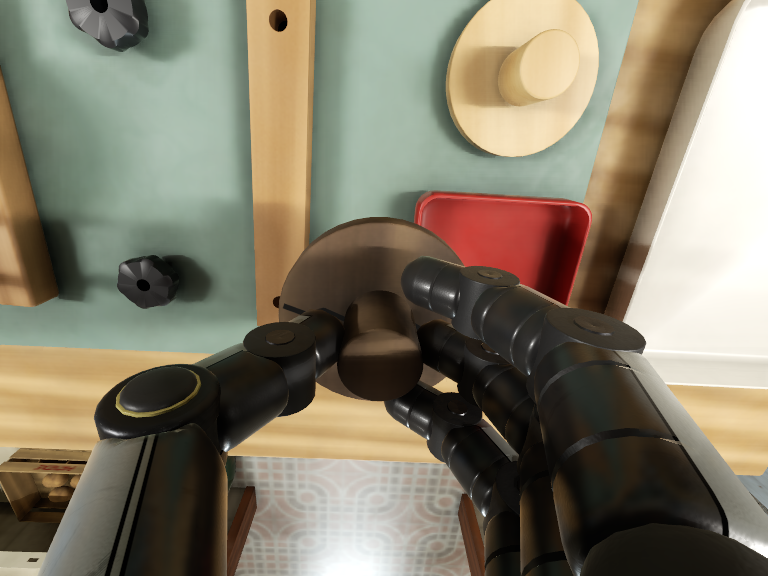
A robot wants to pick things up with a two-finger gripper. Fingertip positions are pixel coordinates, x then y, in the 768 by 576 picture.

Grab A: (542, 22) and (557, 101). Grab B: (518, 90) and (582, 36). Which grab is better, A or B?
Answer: A

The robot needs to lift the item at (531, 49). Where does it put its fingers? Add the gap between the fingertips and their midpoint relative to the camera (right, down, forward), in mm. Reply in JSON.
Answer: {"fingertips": [[517, 25], [536, 119]], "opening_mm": 58, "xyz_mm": [96, -143, 232]}

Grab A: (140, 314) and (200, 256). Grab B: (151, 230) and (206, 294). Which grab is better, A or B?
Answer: A

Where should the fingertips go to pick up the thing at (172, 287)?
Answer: [[129, 244], [184, 307]]

